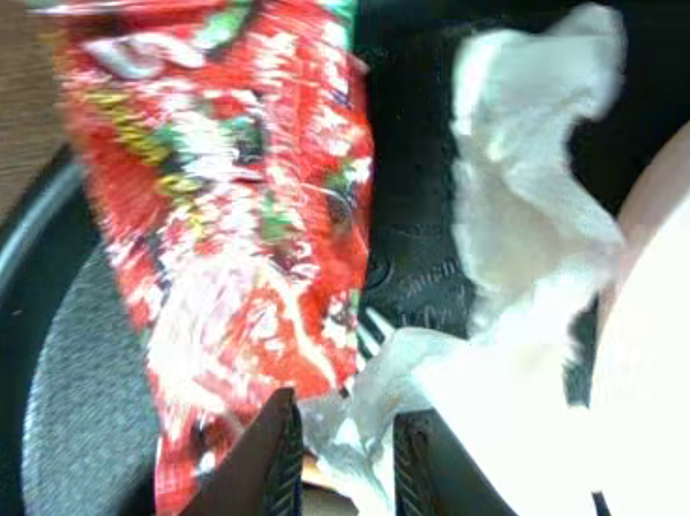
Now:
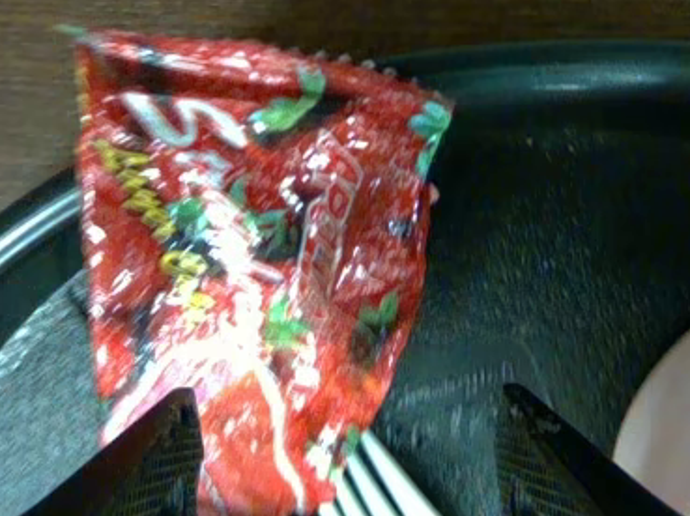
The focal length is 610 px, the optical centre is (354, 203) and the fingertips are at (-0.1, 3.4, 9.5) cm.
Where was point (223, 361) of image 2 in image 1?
[233, 269]
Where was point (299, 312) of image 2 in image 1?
[283, 203]
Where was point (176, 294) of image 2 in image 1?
[179, 213]
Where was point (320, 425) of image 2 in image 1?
[327, 300]
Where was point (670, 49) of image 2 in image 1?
out of view
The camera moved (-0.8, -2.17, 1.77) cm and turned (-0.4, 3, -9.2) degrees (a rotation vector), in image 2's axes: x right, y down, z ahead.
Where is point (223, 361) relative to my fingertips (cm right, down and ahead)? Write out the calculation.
Same point in image 1: (233, 269)
Lens distortion: small
Corrected for the turn = (233, 269) rotated by (0.4, -3, 9.2) degrees = (191, 242)
Parallax in y = 242 − 361 = -119 px
Pixels from centre = 242 − 203 = 39 px
Depth = (focal length × move down − pixels from centre × move ahead) ÷ parallax = (610 × (-2.17) − 39 × 1.77) ÷ (-119) = (-1323.7 − 69.03) ÷ (-119) = -1392.73 ÷ (-119) = 11.7 cm
Right of the camera = (x − centre x) × depth ÷ focal length = (223 − 354) × 11.7 ÷ 610 = -2.5 cm
Down from the camera = (y − centre y) × depth ÷ focal length = (361 − 203) × 11.7 ÷ 610 = 3.0 cm
Offset = (right, down, depth) − fingertips = (-2.5, 3.0, 11.7) − (-0.1, 3.4, 9.5) = (-2.4, -0.4, 2.2) cm
If I closed now, would that point be between the fingertips? no
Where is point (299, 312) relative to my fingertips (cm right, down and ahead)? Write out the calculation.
Same point in image 1: (283, 203)
Lens distortion: small
Corrected for the turn = (283, 203) rotated by (0.4, -3, 9.2) degrees = (252, 185)
Parallax in y = 185 − 312 = -127 px
Pixels from centre = 185 − 203 = -18 px
Depth = (focal length × move down − pixels from centre × move ahead) ÷ parallax = (610 × (-2.17) − (-18) × 1.77) ÷ (-127) = (-1323.7 − (-31.86)) ÷ (-127) = -1291.84 ÷ (-127) = 10.2 cm
Right of the camera = (x − centre x) × depth ÷ focal length = (299 − 354) × 10.2 ÷ 610 = -0.9 cm
Down from the camera = (y − centre y) × depth ÷ focal length = (312 − 203) × 10.2 ÷ 610 = 1.8 cm
Offset = (right, down, depth) − fingertips = (-0.9, 1.8, 10.2) − (-0.1, 3.4, 9.5) = (-0.8, -1.6, 0.7) cm
If I closed now, would that point be between the fingertips? maybe
